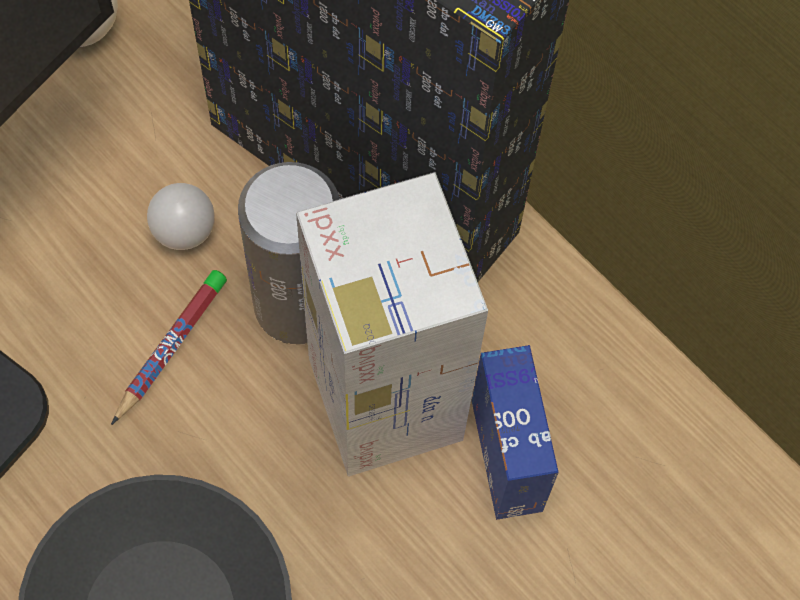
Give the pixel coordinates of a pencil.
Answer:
(171, 342)

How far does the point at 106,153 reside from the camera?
95.2 centimetres

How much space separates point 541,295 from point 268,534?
220 mm

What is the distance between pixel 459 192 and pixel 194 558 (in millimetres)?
250

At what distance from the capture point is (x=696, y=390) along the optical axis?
0.90 m

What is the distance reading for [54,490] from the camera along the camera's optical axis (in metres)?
0.87

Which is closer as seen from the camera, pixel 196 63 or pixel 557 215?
pixel 196 63

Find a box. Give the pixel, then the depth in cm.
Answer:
(390, 321), 70.2 cm

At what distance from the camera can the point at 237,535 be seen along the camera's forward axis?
0.84 meters

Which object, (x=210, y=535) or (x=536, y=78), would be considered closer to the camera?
(x=536, y=78)

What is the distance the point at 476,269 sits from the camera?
35.28 inches

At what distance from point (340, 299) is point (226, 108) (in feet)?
0.84

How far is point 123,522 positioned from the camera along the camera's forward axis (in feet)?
2.78

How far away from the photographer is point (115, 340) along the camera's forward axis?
903 mm

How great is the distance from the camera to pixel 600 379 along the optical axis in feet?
2.95

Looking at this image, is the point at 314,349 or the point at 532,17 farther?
the point at 314,349

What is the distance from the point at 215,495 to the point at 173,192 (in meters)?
0.18

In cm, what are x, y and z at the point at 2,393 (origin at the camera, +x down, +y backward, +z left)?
(5.3, -87.8, 22.7)

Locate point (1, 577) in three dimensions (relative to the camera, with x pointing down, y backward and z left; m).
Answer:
(0.153, -0.847, 0.219)
